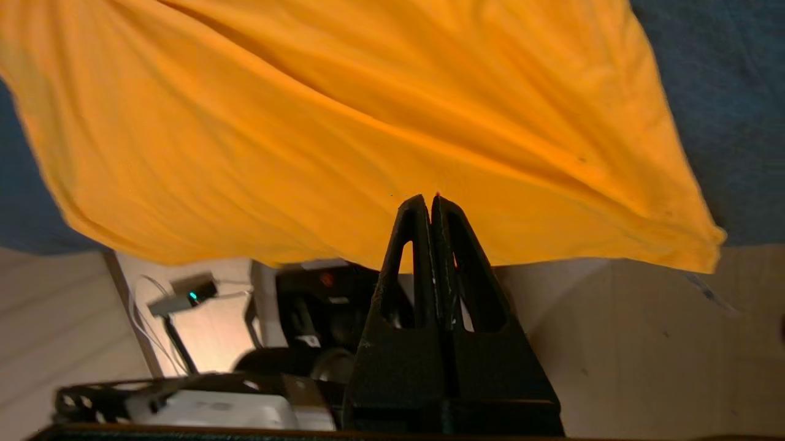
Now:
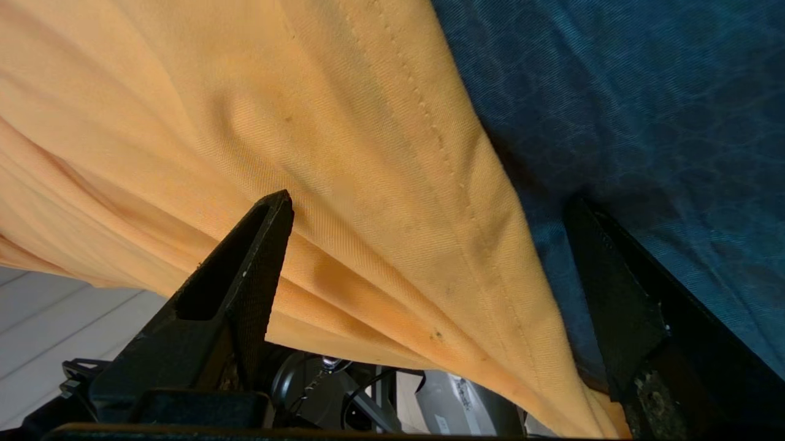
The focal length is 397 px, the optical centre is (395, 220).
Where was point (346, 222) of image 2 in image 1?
[544, 70]
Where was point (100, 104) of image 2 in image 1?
[367, 23]
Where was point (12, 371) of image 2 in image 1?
out of view
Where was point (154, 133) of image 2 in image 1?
[406, 37]
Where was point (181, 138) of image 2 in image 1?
[437, 32]
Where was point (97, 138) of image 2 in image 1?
[351, 47]
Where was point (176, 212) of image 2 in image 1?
[405, 91]
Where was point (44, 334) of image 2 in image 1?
out of view
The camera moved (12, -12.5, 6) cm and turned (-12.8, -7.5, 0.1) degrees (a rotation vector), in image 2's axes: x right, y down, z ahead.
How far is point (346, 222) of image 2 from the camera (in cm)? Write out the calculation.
Same point in image 1: (544, 70)
Lens distortion: small
Without the rotation = (544, 70) rotated by (12.8, 7.5, -0.1) degrees = (631, -58)
Disparity in x = 631 − 346 = 285 px
Pixels from centre = 631 − 395 = 236 px
Depth = (focal length × move right − pixels from centre × move ahead) ÷ disparity = (397 × 12 − 236 × 6) ÷ 285 = (4764 − 1416) ÷ 285 = 3348 ÷ 285 = 11.7 cm
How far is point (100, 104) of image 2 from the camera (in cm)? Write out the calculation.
Same point in image 1: (367, 23)
Lens distortion: small
Without the rotation = (367, 23) rotated by (12.8, 7.5, -0.1) degrees = (418, -103)
Disparity in x = 418 − 100 = 318 px
Pixels from centre = 418 − 395 = 23 px
Depth = (focal length × move right − pixels from centre × move ahead) ÷ disparity = (397 × 12 − 23 × 6) ÷ 318 = (4764 − 138) ÷ 318 = 4626 ÷ 318 = 14.5 cm
